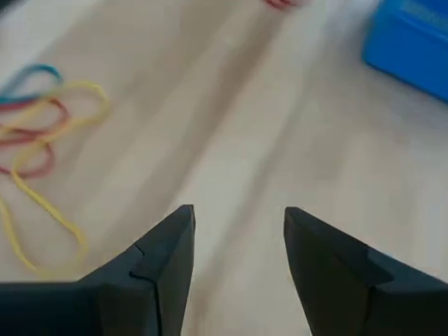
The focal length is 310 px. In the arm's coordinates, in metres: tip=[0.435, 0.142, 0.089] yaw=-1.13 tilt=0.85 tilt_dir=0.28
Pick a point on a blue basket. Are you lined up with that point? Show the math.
Blue basket: pixel (441, 42)
Spot straight below the gripper: (202, 261)
Offset right in the picture ≈ 0.177 m
Offset up in the picture ≈ 0.160 m
Picture right, in the arm's axes = (cos(yaw), sin(yaw)) = (cos(-1.13), sin(-1.13)) = (0.427, -0.904)
Picture up, in the arm's axes = (-sin(yaw), cos(yaw)) = (0.904, 0.427)
Move = offset right * picture right + offset up * picture up = 0.177 * (0.427, -0.904) + 0.160 * (0.904, 0.427) = (0.220, -0.092) m
New position = tip + move = (0.435, 0.142) + (0.220, -0.092) = (0.655, 0.050) m
Distance to move = sqrt(0.220^2 + (-0.092)^2) = 0.238 m
Lined up (within 0.02 m)? 0.238 >= 0.02, so no
